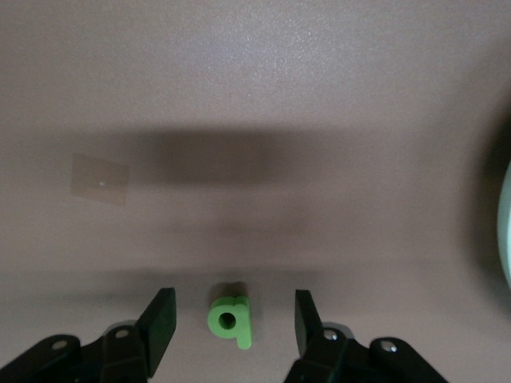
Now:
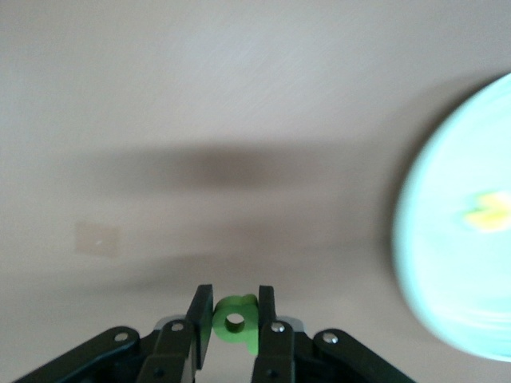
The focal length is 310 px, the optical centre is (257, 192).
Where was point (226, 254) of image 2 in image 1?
[269, 209]
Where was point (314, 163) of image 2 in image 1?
[400, 94]
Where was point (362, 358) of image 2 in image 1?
on the gripper
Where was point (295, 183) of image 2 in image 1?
[371, 119]
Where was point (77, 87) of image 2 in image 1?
out of view
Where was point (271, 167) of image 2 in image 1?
[343, 95]
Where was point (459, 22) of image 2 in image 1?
out of view
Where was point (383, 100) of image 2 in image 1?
out of view
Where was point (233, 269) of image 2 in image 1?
[276, 229]
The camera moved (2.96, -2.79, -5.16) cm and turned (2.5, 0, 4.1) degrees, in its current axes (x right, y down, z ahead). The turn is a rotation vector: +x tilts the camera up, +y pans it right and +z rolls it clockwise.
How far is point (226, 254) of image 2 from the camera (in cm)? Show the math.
In image 1: (269, 209)
Lens distortion: small
Without the rotation = (269, 209) rotated by (-2.5, 0, -4.1) degrees = (271, 222)
Disparity in x = 271 - 226 = 45 px
Pixels from centre = 271 - 257 = 14 px
Depth = (focal length * move right - pixels from centre * move ahead) / disparity = (310 * 2.96 - 14 * (-5.16)) / 45 = (917.6 - (-72.24)) / 45 = 989.84 / 45 = 22.0 cm
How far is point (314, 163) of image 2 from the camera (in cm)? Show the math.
In image 1: (400, 94)
Lens distortion: small
Without the rotation = (400, 94) rotated by (-2.5, 0, -4.1) degrees = (391, 99)
Disparity in x = 391 - 314 = 77 px
Pixels from centre = 391 - 257 = 134 px
Depth = (focal length * move right - pixels from centre * move ahead) / disparity = (310 * 2.96 - 134 * (-5.16)) / 77 = (917.6 - (-691.44)) / 77 = 1609.04 / 77 = 20.9 cm
